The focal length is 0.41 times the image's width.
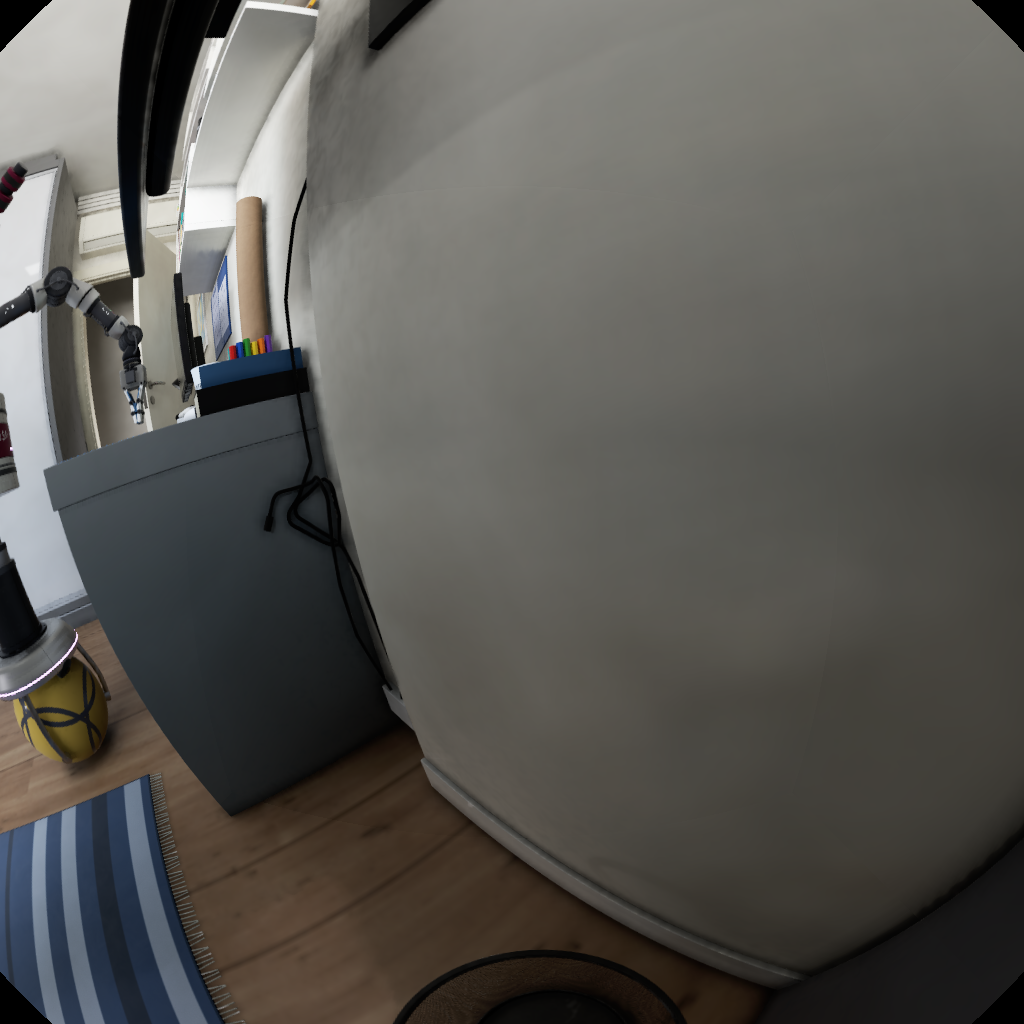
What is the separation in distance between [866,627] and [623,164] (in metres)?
0.26

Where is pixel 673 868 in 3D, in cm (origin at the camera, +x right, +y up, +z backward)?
(16.8, -37.1, -29.5)

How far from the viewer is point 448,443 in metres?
0.33

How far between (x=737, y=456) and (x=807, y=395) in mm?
46

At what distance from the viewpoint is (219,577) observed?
58.4 cm

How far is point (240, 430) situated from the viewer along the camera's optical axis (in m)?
0.58

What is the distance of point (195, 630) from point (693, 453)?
0.77 meters

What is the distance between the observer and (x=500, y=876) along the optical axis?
0.51 meters

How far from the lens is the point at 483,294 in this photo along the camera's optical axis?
254 millimetres

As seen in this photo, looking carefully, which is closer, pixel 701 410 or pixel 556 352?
pixel 701 410

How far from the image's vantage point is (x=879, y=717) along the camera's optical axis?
142 millimetres

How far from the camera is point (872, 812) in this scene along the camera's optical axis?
14.4 cm

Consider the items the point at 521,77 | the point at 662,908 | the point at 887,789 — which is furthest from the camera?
the point at 662,908

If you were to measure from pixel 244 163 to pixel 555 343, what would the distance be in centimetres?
138.3

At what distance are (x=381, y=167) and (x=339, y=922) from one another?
1034 millimetres

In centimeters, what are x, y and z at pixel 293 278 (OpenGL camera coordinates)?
(-41.4, 44.2, -62.4)

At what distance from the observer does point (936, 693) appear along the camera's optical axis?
4.57 inches

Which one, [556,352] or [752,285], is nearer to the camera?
[752,285]

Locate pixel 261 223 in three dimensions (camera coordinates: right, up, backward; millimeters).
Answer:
(-588, 677, -681)

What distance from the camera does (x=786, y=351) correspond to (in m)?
0.14

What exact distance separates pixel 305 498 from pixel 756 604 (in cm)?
70.2

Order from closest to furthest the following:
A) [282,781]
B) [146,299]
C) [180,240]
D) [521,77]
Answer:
[521,77]
[282,781]
[180,240]
[146,299]

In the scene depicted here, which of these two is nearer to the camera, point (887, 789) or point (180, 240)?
point (887, 789)
